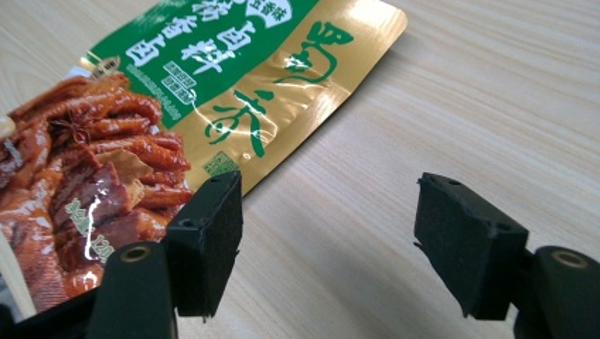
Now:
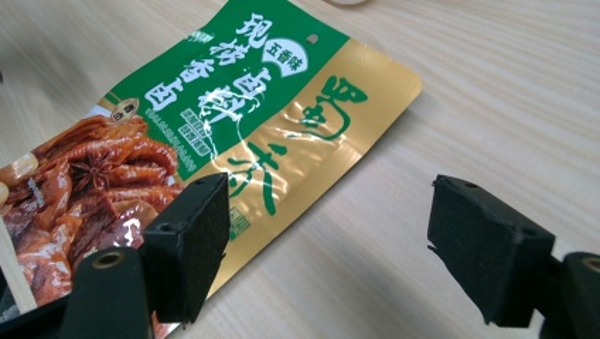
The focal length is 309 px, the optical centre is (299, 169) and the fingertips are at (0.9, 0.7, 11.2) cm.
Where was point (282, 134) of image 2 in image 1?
[268, 81]
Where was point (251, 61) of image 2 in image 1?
[234, 16]
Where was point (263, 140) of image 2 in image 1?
[250, 87]
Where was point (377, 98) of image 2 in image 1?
[362, 37]
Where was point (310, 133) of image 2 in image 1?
[297, 77]
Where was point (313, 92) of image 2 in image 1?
[298, 39]
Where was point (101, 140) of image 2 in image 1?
[80, 97]
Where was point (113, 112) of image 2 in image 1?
[93, 71]
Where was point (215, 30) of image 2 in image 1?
out of view
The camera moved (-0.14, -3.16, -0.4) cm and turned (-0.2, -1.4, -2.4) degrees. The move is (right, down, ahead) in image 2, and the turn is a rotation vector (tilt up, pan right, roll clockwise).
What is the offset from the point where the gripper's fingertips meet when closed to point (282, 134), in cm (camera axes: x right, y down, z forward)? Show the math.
In image 1: (268, 81)
Lens distortion: small
With the camera's turn undone = (268, 81) rotated by (0.2, 1.4, 2.4) degrees = (279, 79)
Disparity in y = 79 - 134 = -55 px
Pixels from centre = 79 - 169 = -90 px
Depth = (focal length * move down - pixels from centre * move ahead) / disparity = (309 * (-3.16) - (-90) * (-0.4)) / (-55) = (-976.44 - 36) / (-55) = -1012.44 / (-55) = 18.4 cm
Right of the camera = (x - centre x) * depth / focal length = (282 - 299) * 18.4 / 309 = -1.0 cm
Down from the camera = (y - centre y) * depth / focal length = (134 - 169) * 18.4 / 309 = -2.1 cm
From the fingertips = (right, down, depth) - fingertips = (-1.0, -2.1, 18.4) - (0.9, 0.7, 11.2) = (-1.9, -2.8, 7.2) cm
Between the fingers? no
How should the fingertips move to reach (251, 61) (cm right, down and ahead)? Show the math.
In image 1: (234, 16)
Lens distortion: small
With the camera's turn undone = (234, 16) rotated by (0.2, 1.4, 2.4) degrees = (248, 13)
Disparity in y = 13 - 61 = -48 px
Pixels from centre = 13 - 169 = -156 px
Depth = (focal length * move down - pixels from centre * move ahead) / disparity = (309 * (-3.16) - (-156) * (-0.4)) / (-48) = (-976.44 - 62.4) / (-48) = -1038.84 / (-48) = 21.6 cm
Right of the camera = (x - centre x) * depth / focal length = (251 - 299) * 21.6 / 309 = -3.4 cm
Down from the camera = (y - centre y) * depth / focal length = (61 - 169) * 21.6 / 309 = -7.5 cm
From the fingertips = (right, down, depth) - fingertips = (-3.4, -7.5, 21.6) - (0.9, 0.7, 11.2) = (-4.3, -8.2, 10.4) cm
Between the fingers? no
